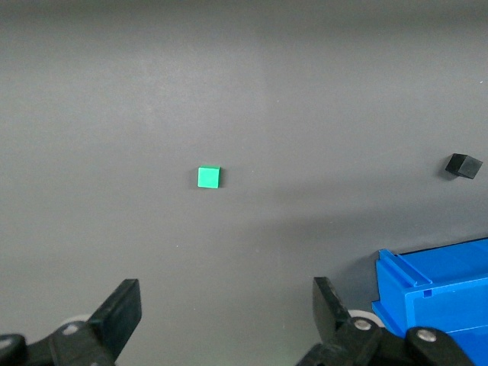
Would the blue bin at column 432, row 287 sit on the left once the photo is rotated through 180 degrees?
yes
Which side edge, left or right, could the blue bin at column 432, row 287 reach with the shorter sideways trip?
right
